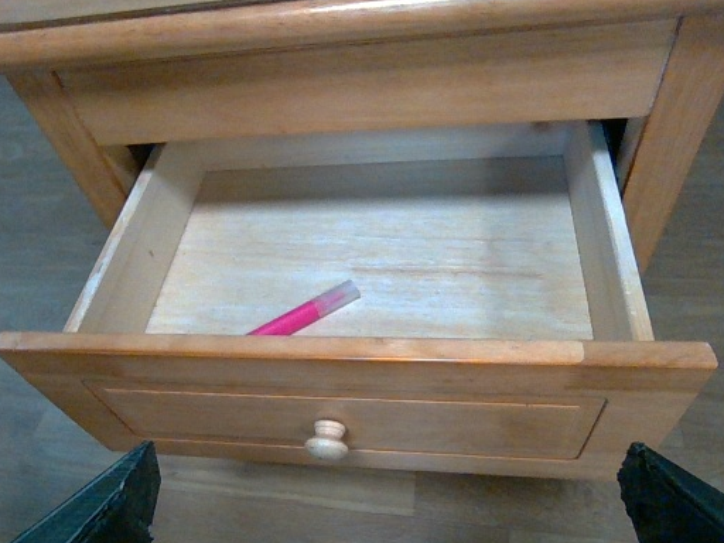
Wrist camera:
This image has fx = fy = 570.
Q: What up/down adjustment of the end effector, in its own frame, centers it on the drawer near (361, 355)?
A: For the arm to point straight at the drawer near (361, 355), its up/down shift in gripper coordinates is 8.2 cm down.
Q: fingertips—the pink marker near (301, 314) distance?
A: The distance from the fingertips to the pink marker near (301, 314) is 33.0 cm.
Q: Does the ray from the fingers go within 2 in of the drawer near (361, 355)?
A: nope
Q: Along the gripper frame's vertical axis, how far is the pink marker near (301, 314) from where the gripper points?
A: The up/down offset of the pink marker near (301, 314) from the tool axis, in the gripper's frame, is 13.4 cm down.
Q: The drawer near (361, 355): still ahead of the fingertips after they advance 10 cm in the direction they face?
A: yep
